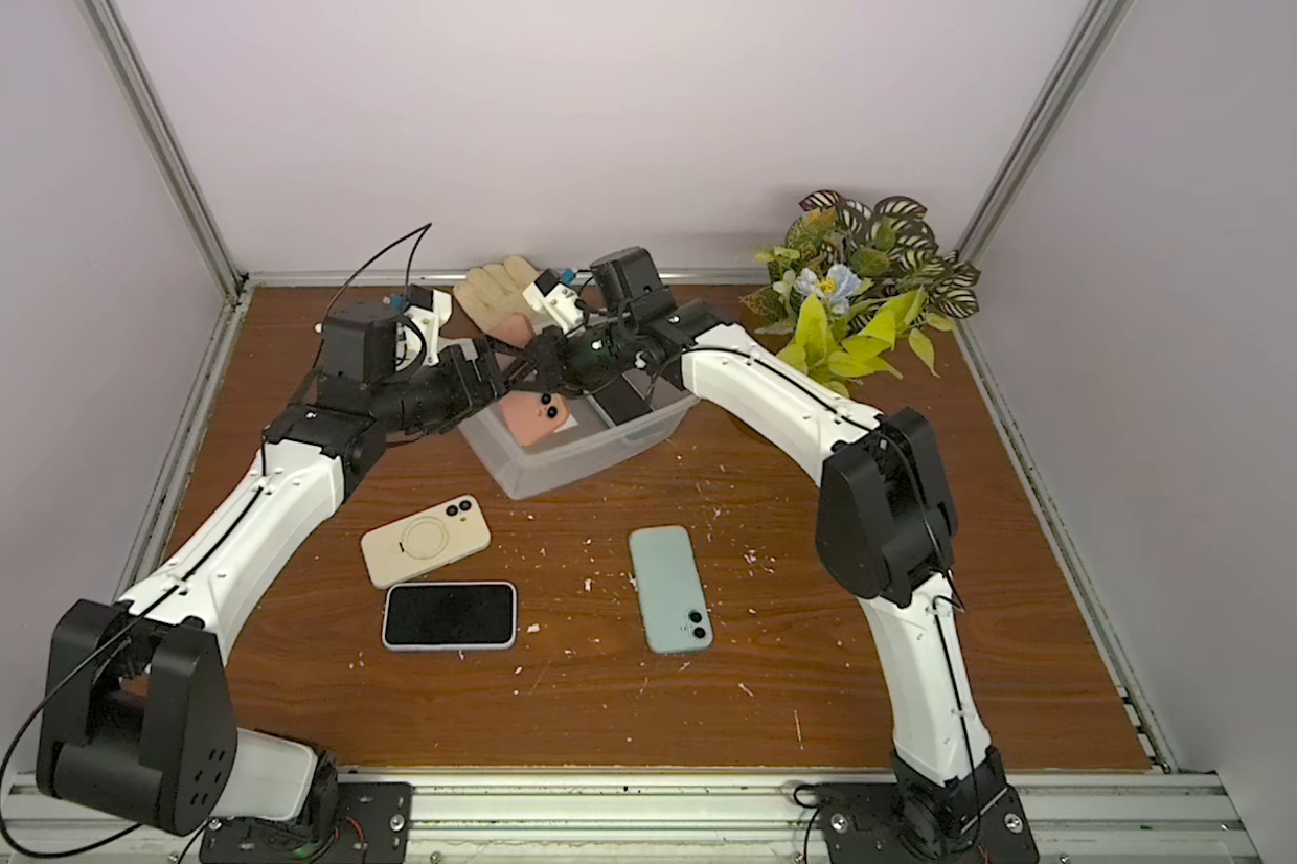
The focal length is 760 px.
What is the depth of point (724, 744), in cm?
80.2
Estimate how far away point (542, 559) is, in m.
0.933
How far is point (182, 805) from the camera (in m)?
0.429
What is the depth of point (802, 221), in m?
0.944
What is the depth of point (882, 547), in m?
0.567
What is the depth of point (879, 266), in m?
0.919
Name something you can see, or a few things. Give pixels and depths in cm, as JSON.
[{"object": "pink case phone", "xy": [532, 415], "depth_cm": 85.5}, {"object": "black screen lilac phone", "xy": [418, 617], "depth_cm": 89.1}, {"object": "cream magsafe case phone", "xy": [409, 549], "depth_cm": 93.5}, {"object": "mint green case phone", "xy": [673, 588], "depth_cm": 90.4}, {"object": "clear plastic storage box", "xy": [590, 437], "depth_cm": 88.5}, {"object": "aluminium front rail", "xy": [624, 832], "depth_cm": 75.8}]
